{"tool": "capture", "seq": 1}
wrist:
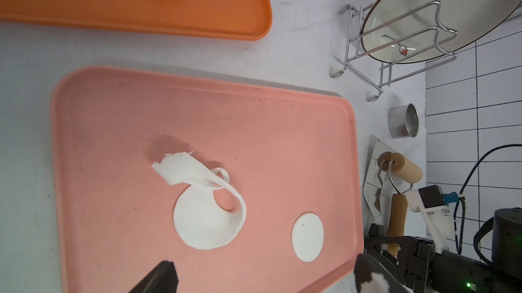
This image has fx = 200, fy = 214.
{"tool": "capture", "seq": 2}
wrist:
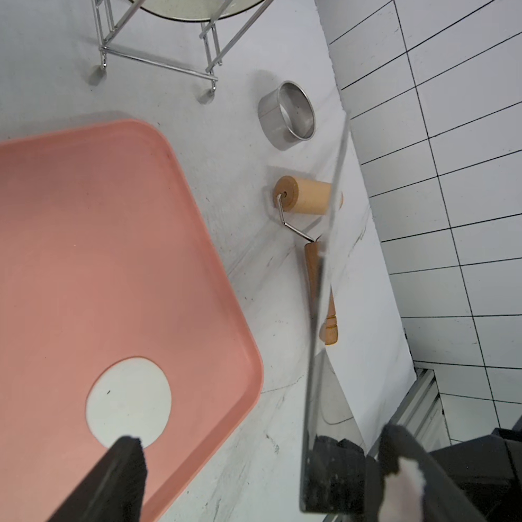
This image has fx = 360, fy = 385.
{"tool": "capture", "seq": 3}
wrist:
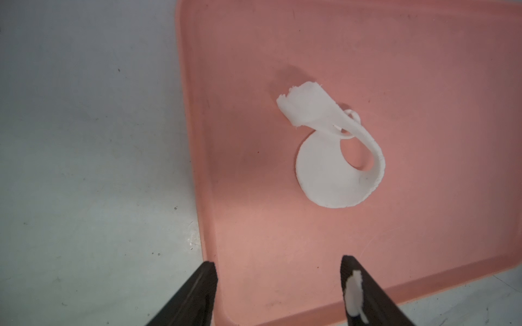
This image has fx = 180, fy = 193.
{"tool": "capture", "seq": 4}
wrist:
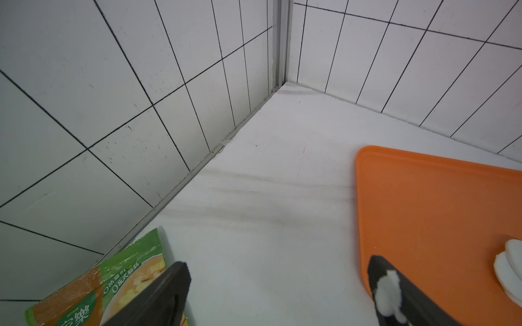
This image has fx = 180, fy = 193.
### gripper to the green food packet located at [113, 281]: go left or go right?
Left.

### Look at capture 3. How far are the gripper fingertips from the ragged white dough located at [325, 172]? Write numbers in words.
Nine centimetres.

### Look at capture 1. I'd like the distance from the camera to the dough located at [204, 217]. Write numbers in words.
Twenty-one centimetres.

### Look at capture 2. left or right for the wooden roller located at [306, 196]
Right.

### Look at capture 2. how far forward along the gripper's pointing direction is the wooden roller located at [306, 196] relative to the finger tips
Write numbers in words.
Thirty-three centimetres.

